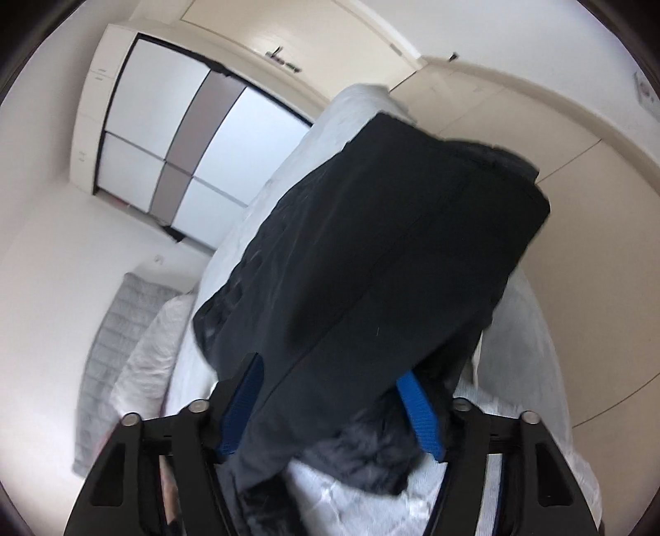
Quick one: the spot at pixel [413, 453] or the spot at pixel [138, 151], which is farther out from the camera? The spot at pixel [138, 151], I'd say.
Let me know whether the spot at pixel [399, 353] is farther from the camera than 6.7cm. yep
Who is nearer to the camera, the spot at pixel [426, 476] or the spot at pixel [195, 223]? The spot at pixel [426, 476] is closer.
How far is the spot at pixel [413, 453] from the spot at pixel [138, 151]? It's about 221.1cm.
How far is the spot at pixel [311, 448] from me, looking through this camera? About 14.0cm.
How far do you reckon the spot at pixel [399, 353] is from the spot at pixel [258, 99]? roughly 157.3cm
